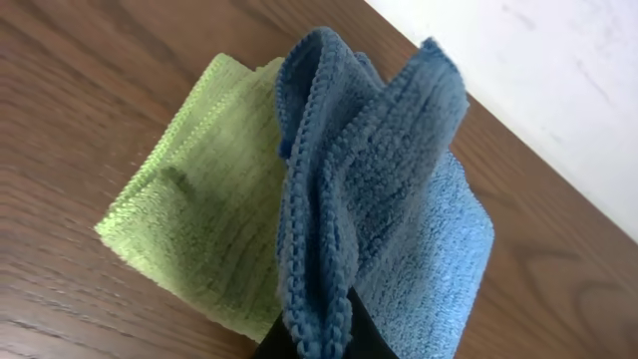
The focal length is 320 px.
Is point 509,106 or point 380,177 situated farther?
point 509,106

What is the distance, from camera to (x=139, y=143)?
6.30 inches

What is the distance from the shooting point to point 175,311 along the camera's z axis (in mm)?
158

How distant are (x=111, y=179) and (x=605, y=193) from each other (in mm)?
461

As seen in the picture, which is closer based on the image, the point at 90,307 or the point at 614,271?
the point at 90,307

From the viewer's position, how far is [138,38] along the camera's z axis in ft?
0.545

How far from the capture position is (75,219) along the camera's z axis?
0.474ft

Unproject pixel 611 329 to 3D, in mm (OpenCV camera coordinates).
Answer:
(300, 155, 332)

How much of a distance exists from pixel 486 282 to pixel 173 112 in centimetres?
25.7

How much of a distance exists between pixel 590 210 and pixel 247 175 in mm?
375

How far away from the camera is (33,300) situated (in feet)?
0.442

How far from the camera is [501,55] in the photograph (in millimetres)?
267

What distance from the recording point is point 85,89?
15.3cm

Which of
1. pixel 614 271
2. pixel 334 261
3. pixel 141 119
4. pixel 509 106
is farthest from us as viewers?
pixel 614 271

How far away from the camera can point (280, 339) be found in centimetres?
6.0

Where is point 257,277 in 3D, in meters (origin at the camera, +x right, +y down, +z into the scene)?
(-0.031, 0.048, 0.158)

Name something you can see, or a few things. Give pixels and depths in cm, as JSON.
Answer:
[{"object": "green cloth", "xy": [199, 219], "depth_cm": 15.5}, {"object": "blue cloth", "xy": [384, 175], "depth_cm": 13.1}]

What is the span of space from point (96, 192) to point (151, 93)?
0.056 m
